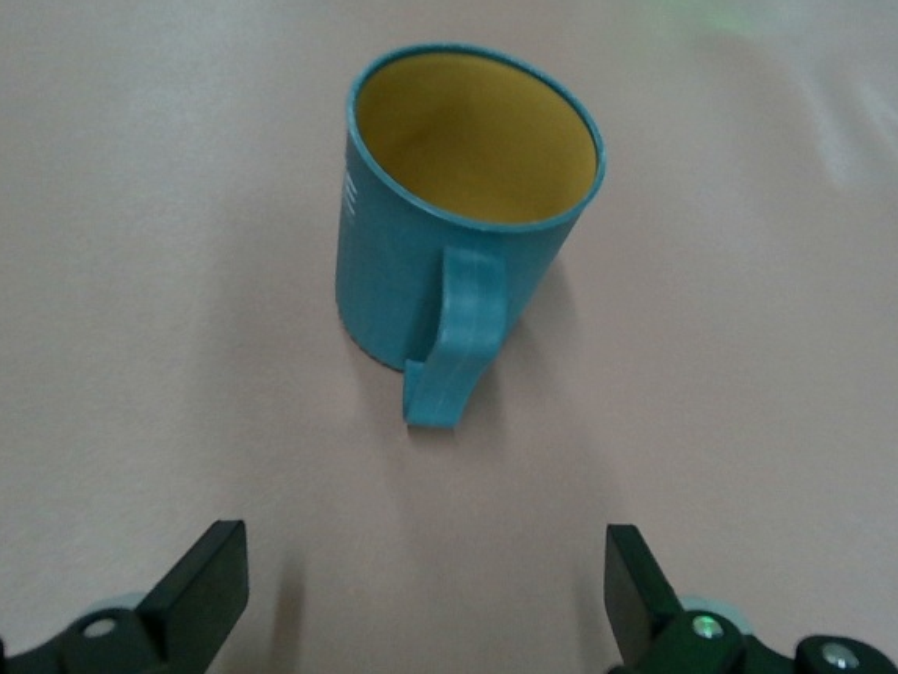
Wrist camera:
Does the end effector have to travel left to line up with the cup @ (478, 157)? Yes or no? no
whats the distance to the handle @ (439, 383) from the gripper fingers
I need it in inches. It's 1.7 inches.
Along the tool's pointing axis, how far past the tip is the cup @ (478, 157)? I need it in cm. Looks like 8.1 centimetres.
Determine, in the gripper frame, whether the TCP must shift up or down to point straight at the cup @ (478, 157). In the gripper frame, the vertical direction toward the cup @ (478, 157) is up.
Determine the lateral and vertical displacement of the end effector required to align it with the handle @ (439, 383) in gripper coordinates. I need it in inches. Go 0.1 inches to the right and 1.5 inches up.
